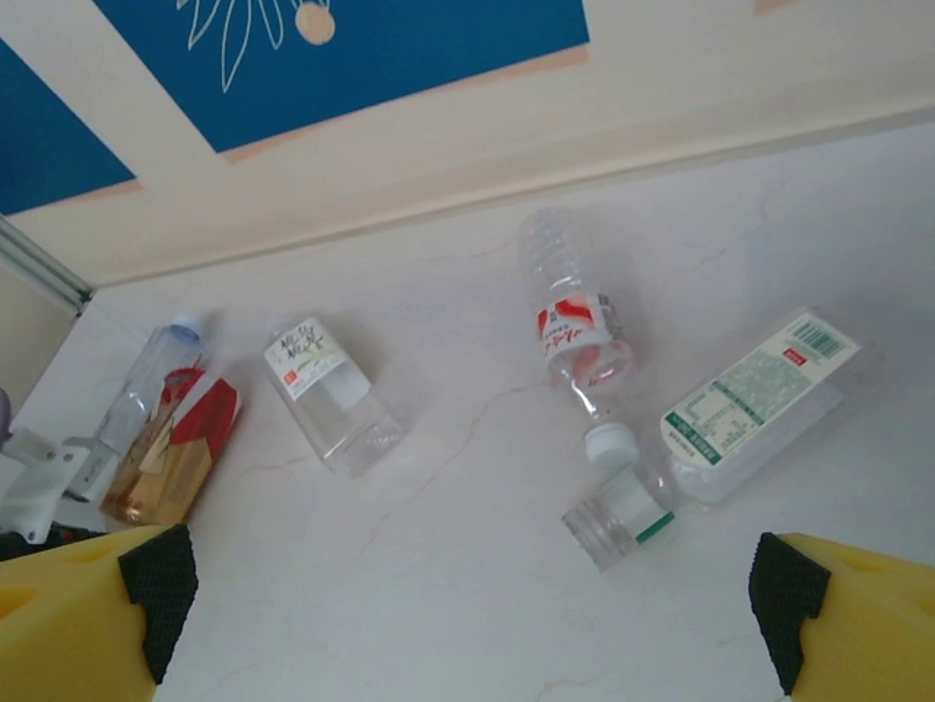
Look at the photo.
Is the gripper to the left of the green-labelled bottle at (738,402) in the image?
yep

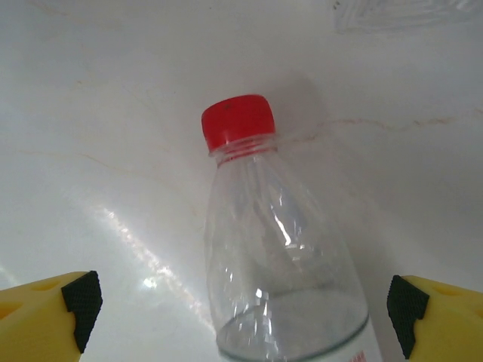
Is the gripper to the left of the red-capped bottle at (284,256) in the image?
yep

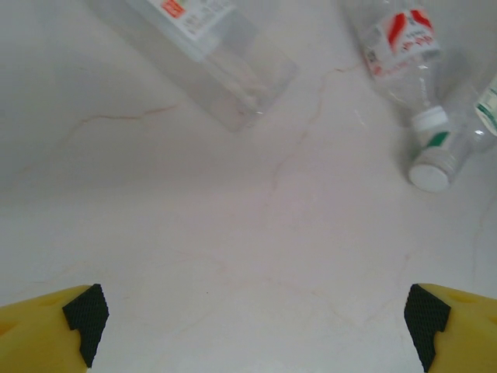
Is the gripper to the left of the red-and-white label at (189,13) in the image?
nope

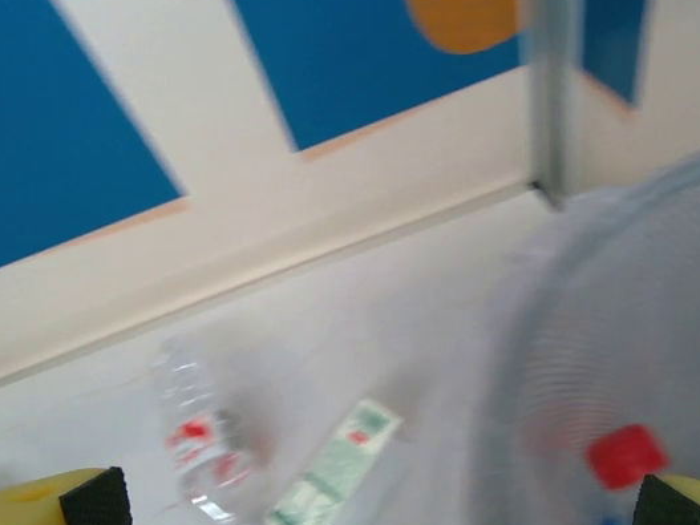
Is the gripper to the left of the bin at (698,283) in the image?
yep

